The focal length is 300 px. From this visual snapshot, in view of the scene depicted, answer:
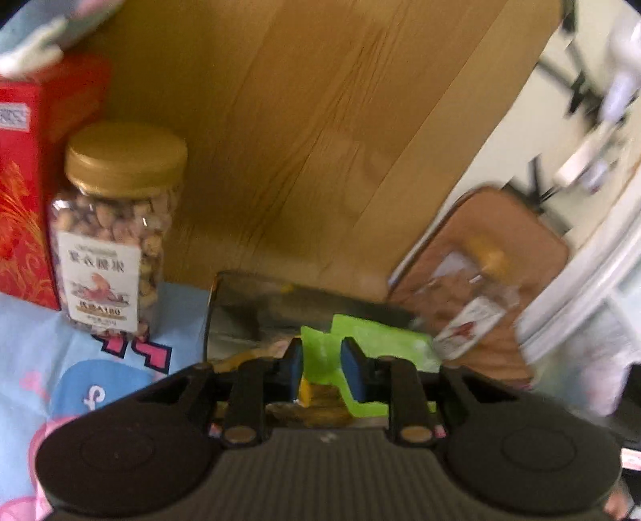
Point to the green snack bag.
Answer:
[376, 341]

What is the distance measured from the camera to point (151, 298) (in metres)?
0.197

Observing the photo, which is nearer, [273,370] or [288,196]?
[273,370]

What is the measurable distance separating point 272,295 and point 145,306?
10.2 cm

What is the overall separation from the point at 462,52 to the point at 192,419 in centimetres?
34.3

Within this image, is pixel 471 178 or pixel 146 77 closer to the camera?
pixel 146 77

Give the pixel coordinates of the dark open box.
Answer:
(256, 316)

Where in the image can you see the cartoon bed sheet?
(31, 360)

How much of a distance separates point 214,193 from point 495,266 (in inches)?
12.52

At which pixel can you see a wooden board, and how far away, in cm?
[304, 132], 26.3 cm

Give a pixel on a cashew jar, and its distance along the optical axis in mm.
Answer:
(114, 228), 149 mm

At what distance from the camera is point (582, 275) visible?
459 mm

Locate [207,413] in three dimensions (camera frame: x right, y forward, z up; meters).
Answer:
(-0.036, 0.077, -0.041)

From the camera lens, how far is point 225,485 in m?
0.043

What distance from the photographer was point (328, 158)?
0.941 ft

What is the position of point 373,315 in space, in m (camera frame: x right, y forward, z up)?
(0.042, 0.272, -0.037)

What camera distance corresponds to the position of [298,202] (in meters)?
0.316

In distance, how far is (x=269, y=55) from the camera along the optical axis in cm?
20.4

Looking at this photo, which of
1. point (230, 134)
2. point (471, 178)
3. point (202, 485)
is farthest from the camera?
point (471, 178)

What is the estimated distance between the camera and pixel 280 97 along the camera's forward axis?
0.234 m

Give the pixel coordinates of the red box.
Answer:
(24, 200)

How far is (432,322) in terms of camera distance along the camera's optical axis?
1.121ft

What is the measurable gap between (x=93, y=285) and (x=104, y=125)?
122 mm
